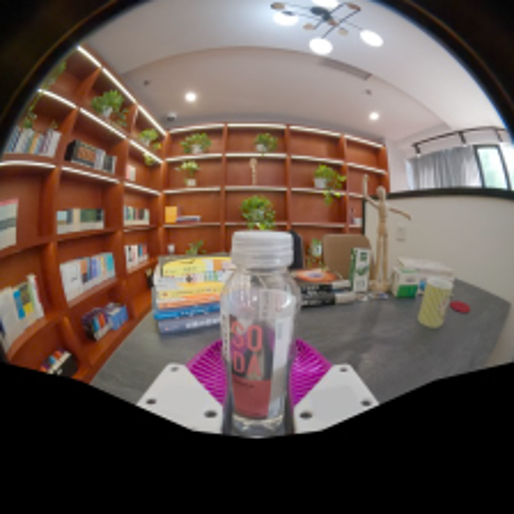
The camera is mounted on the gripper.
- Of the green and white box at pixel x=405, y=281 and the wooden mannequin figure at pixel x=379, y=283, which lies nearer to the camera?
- The green and white box
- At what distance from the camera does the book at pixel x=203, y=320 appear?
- 14.4 inches
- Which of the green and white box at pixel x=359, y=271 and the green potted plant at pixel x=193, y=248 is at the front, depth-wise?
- The green and white box
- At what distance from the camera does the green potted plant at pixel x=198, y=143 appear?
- 84.9 inches
